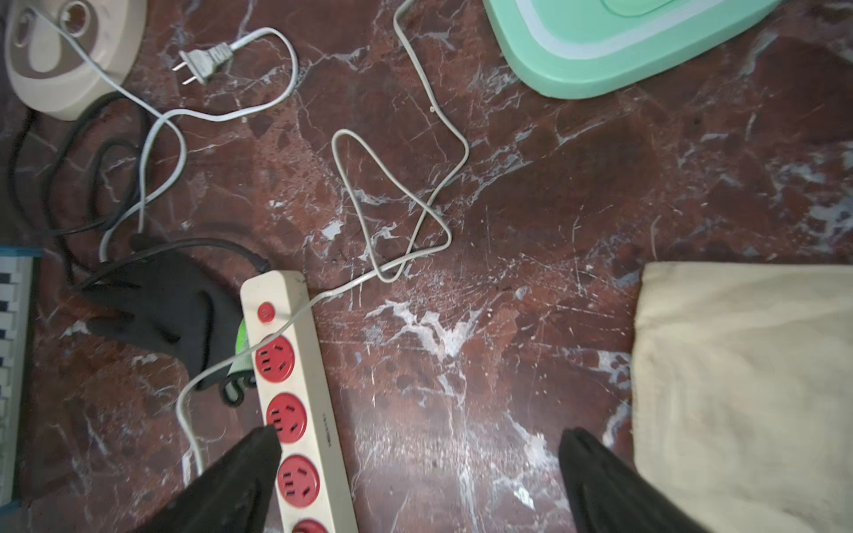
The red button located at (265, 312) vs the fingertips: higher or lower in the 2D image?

higher

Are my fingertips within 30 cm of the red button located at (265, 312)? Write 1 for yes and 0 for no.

1

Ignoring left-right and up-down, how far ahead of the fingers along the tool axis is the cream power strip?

7.2 cm

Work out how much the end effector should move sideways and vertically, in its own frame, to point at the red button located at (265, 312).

left by 12.7 cm, down by 5.2 cm

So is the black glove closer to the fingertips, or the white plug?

the black glove

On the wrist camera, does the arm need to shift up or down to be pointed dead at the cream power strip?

down

